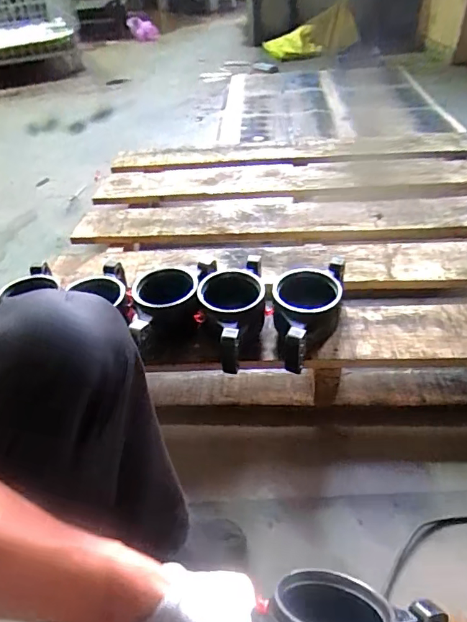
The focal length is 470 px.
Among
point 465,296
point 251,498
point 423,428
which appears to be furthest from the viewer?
point 465,296

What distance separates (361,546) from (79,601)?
0.48 meters

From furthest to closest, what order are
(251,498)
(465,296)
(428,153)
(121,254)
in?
(428,153), (121,254), (465,296), (251,498)

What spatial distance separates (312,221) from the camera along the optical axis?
117.7 cm

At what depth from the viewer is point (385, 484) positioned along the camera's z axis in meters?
0.76

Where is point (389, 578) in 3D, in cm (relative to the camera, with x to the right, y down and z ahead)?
(21.9, 37.6, 65.7)

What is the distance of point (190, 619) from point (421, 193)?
122.7 cm

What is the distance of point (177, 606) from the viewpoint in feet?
1.13

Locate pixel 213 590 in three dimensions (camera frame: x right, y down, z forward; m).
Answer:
(-0.016, 0.230, 0.385)

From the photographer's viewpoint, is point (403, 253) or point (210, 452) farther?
point (403, 253)

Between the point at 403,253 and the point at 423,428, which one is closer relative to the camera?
the point at 423,428

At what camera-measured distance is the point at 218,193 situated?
138.5cm

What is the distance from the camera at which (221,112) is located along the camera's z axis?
7.433ft

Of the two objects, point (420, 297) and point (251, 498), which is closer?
point (251, 498)

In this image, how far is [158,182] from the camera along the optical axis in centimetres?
137.6

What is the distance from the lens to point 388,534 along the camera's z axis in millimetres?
696

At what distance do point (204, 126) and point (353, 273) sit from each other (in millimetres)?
1495

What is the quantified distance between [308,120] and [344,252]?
1.60 m

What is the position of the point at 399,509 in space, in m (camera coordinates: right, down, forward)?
(0.257, 0.307, 0.724)

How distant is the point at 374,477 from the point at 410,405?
0.16 meters

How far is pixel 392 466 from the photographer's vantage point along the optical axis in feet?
2.55

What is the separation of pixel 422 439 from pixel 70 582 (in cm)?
66.7

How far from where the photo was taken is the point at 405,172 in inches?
56.55
